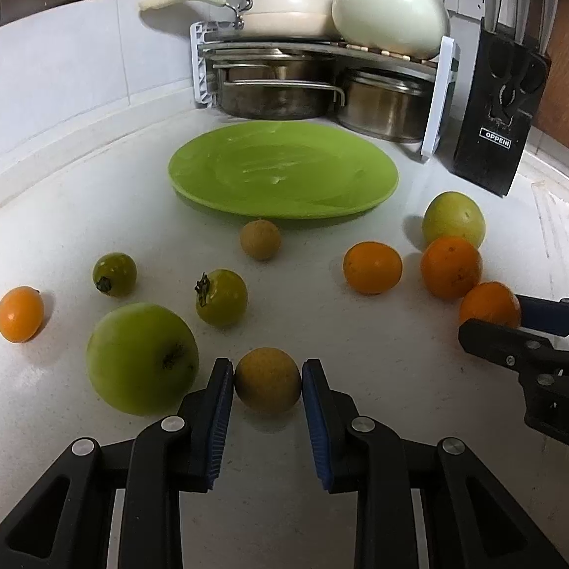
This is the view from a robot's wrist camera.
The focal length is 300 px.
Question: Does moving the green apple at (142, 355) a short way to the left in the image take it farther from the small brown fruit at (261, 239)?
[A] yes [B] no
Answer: A

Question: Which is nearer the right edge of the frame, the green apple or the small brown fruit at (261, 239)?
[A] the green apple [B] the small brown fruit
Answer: B

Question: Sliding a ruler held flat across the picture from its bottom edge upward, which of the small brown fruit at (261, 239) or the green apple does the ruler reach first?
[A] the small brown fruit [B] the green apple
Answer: B

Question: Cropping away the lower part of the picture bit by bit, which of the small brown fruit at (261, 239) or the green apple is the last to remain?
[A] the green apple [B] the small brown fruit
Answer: B

